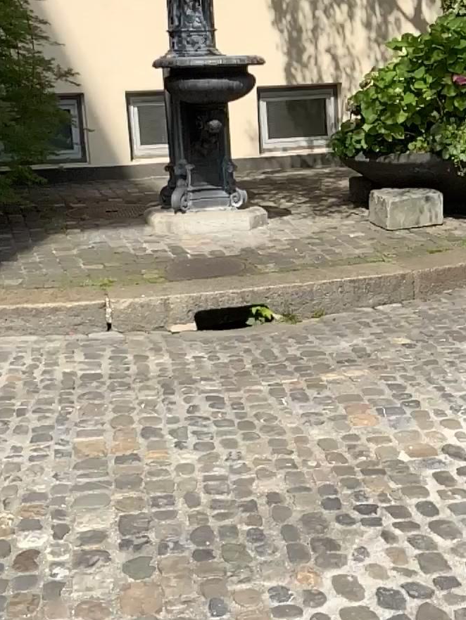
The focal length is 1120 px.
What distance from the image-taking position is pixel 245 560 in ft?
9.38

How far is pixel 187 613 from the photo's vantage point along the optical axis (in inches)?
103

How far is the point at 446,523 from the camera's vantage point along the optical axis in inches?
118

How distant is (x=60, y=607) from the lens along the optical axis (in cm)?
266

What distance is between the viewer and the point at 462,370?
177 inches

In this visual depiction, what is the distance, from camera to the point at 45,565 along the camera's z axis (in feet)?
9.42
